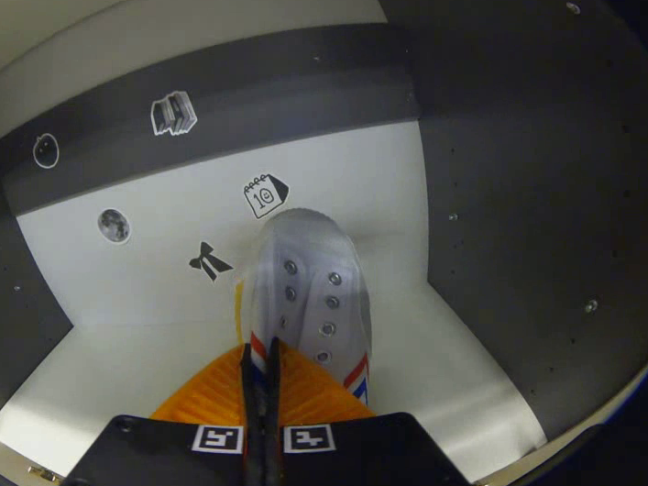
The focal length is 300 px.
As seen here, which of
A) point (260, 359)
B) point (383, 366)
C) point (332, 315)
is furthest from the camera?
point (383, 366)

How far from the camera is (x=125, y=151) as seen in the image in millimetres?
216

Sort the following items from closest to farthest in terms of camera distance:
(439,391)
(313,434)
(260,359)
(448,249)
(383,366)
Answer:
(313,434) < (260,359) < (439,391) < (383,366) < (448,249)

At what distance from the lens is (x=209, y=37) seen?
18.7 centimetres

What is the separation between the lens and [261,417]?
8.3cm

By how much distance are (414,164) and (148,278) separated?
313 mm

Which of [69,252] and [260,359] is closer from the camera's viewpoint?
[260,359]

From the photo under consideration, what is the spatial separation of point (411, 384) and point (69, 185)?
0.39m

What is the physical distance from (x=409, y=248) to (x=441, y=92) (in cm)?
18.2

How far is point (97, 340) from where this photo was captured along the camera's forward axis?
0.27 meters

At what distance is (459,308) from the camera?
0.860 feet

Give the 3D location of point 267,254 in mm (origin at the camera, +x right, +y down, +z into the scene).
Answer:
(-29, 7, 150)

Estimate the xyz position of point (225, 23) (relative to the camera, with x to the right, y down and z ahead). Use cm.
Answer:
(-7.5, -22.7, 18.4)

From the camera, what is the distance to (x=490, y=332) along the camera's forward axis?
20.8 cm

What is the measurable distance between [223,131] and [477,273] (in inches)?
10.27

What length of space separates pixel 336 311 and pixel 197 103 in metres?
0.22

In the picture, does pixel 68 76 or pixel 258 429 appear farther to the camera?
pixel 68 76

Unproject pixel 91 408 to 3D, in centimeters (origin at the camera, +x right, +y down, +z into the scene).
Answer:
(-20.4, 19.3, 17.0)

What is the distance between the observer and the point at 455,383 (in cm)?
19.4

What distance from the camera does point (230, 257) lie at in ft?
0.92

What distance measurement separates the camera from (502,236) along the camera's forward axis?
7.16 inches

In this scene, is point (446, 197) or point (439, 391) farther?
point (446, 197)

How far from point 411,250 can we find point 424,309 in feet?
0.24
